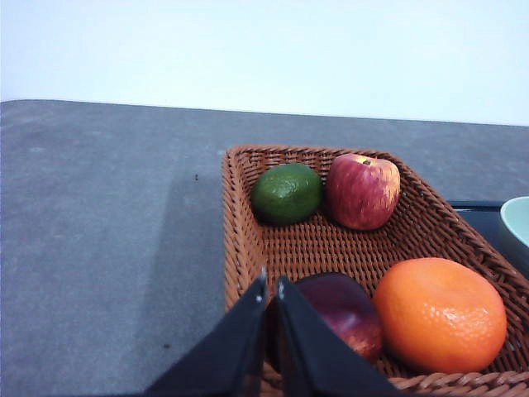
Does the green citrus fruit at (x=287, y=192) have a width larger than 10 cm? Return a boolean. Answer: false
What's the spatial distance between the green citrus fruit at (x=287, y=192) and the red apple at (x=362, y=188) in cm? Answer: 6.8 cm
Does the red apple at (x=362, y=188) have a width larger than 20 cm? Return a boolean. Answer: false
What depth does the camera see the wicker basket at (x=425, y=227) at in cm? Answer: 33.8 cm
